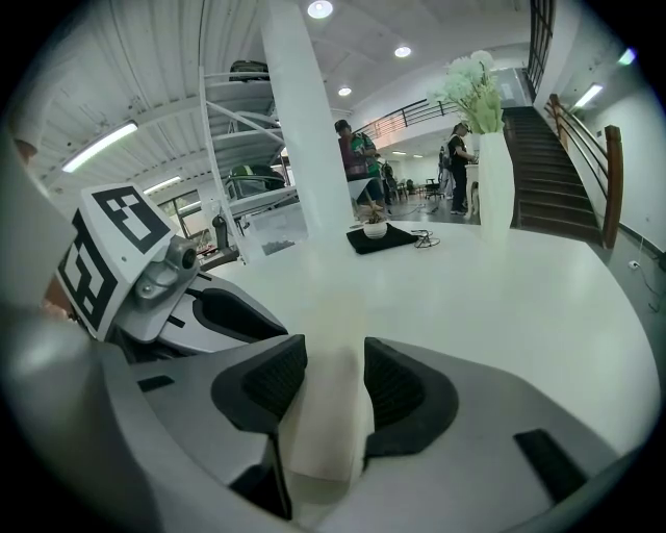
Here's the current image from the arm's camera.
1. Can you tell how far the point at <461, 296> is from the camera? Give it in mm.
157 mm.
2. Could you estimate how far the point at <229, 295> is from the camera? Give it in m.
0.138 m.
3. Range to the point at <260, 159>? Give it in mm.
1314 mm.
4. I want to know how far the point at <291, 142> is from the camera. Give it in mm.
779 mm.
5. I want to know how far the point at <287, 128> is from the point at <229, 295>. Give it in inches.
40.9 in.
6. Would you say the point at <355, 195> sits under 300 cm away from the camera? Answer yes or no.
Yes.
